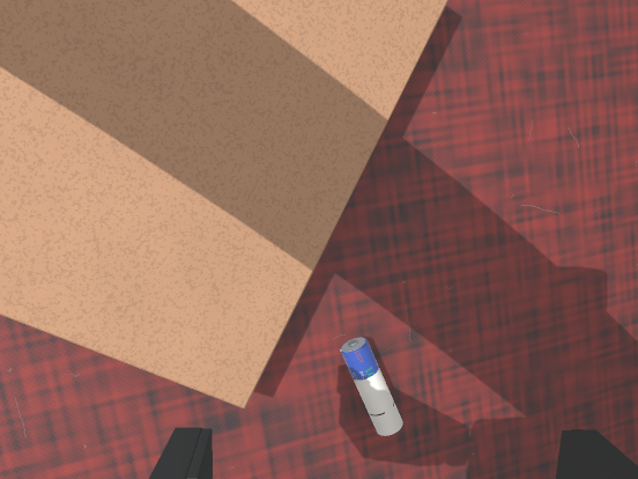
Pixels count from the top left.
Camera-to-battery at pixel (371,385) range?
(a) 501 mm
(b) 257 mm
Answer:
(b)
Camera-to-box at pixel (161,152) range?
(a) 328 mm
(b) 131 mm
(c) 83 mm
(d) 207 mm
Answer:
(d)
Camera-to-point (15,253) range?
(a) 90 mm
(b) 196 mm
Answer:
(b)
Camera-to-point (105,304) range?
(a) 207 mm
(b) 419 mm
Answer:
(a)
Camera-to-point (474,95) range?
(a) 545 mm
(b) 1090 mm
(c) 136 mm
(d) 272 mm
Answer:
(d)
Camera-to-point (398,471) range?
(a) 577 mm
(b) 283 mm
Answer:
(b)
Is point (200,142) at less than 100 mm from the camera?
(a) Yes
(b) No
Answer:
(b)
